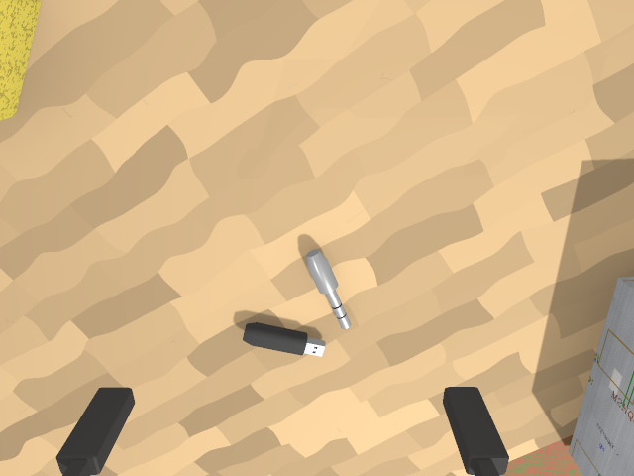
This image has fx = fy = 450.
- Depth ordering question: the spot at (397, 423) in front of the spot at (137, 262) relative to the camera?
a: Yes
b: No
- b
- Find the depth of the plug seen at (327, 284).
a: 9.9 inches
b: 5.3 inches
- a
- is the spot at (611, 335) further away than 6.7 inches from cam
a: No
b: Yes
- b
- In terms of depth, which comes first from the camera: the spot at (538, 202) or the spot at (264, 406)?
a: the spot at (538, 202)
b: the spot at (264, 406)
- a
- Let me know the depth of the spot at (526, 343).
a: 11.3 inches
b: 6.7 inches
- a
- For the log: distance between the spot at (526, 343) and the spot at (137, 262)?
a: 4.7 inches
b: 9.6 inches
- b
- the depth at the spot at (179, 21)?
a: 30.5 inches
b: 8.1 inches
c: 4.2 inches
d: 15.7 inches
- b
